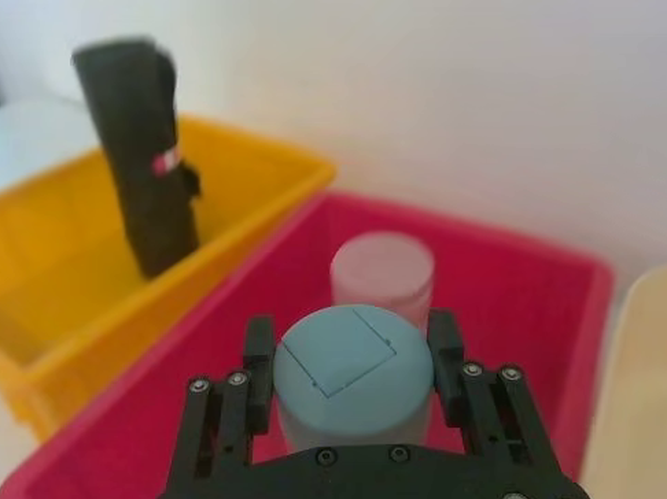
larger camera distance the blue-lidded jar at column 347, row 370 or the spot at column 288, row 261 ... the spot at column 288, row 261
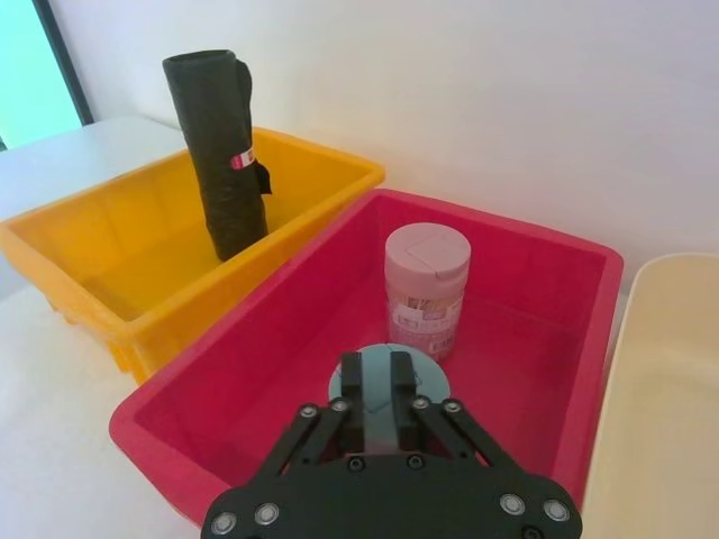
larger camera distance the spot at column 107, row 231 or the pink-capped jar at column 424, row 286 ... the spot at column 107, row 231
